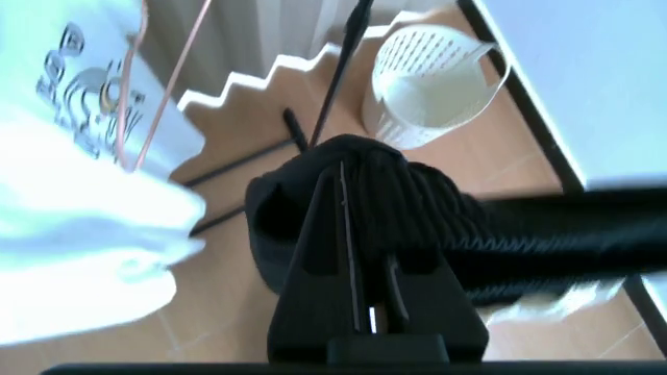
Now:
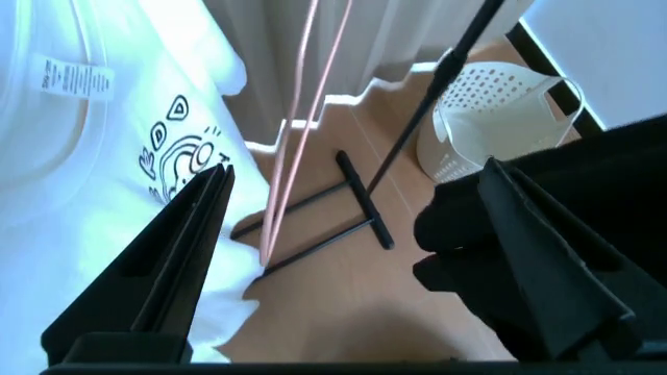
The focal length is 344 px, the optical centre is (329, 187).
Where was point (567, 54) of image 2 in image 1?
[507, 23]
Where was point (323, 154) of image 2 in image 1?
[271, 112]
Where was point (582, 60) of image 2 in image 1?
[519, 30]
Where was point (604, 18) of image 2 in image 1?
out of view
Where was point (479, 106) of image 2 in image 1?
[423, 70]
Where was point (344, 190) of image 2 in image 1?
[290, 146]
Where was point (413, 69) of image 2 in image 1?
[363, 30]
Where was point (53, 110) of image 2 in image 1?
out of view
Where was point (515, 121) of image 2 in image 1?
[453, 85]
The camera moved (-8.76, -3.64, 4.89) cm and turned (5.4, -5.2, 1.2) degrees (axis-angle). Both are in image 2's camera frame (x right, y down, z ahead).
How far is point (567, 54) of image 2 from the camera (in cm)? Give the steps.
In image 1: (507, 23)
Lens distortion: small
With the camera's turn undone = (507, 23) rotated by (-5.4, 5.2, -1.2) degrees = (537, 50)
Shift in x = 537 - 567 = -30 px
Pixels from centre = 537 - 329 = 208 px
Depth = (focal length * move right - pixels from centre * move ahead) / shift = (344 * (-8.76) - 208 * 4.89) / (-30) = (-3013.44 - 1017.12) / (-30) = -4030.56 / (-30) = 134.4 cm
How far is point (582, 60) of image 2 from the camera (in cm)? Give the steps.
In image 1: (519, 30)
Lens distortion: small
With the camera's turn undone = (519, 30) rotated by (-5.4, 5.2, -1.2) degrees = (550, 56)
Shift in x = 550 - 582 = -32 px
Pixels from centre = 550 - 329 = 221 px
Depth = (focal length * move right - pixels from centre * move ahead) / shift = (344 * (-8.76) - 221 * 4.89) / (-32) = (-3013.44 - 1080.69) / (-32) = -4094.13 / (-32) = 127.9 cm
